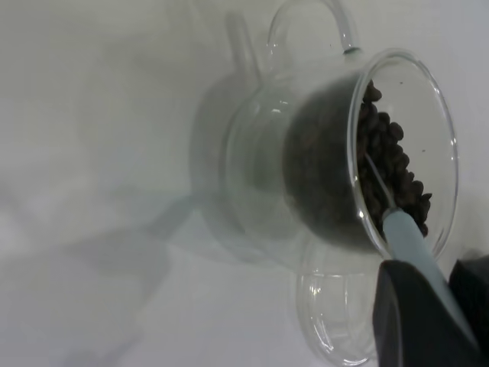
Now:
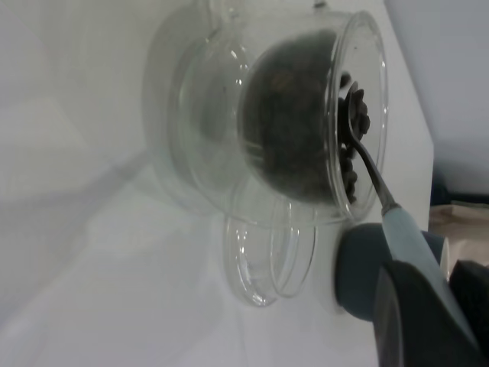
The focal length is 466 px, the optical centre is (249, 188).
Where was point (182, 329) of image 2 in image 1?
out of view
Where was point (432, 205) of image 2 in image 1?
out of view
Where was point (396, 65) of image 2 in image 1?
out of view
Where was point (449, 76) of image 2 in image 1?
out of view
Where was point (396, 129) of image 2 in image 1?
out of view
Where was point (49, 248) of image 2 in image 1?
[113, 341]
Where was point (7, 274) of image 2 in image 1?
out of view
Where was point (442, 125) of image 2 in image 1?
out of view
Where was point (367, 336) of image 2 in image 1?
out of view
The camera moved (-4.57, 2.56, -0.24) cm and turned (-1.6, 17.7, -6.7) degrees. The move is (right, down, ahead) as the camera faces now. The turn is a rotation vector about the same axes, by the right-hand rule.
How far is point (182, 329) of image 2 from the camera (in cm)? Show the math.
In image 1: out of view, so can't triangulate
Estimated depth ≈ 23.9 cm
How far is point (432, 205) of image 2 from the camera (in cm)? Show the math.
In image 1: out of view, so can't triangulate
Estimated depth ≈ 118.3 cm
